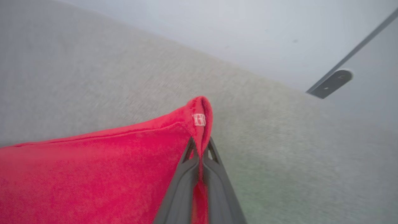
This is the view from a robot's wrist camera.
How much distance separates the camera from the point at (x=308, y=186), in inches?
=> Estimated at 6.5 inches.
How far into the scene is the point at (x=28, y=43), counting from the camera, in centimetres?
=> 21.4 centimetres from the camera.
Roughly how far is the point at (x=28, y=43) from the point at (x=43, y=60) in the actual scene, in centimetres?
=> Just about 5.3 centimetres.
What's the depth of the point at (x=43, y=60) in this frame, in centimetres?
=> About 20.1 centimetres from the camera.
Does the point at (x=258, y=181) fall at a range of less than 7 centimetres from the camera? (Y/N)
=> N
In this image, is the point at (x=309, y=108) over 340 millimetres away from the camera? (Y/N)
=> N
